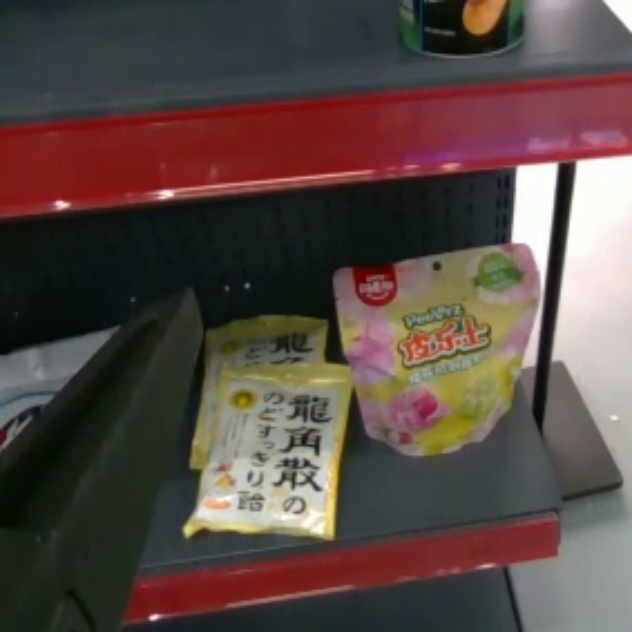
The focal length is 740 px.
width of the yellow bag at (278, 452) = 0.12 metres
range to the pink bag at (436, 351) = 0.65 metres
lens-to-yellow bag at (278, 452) distance = 0.70 metres
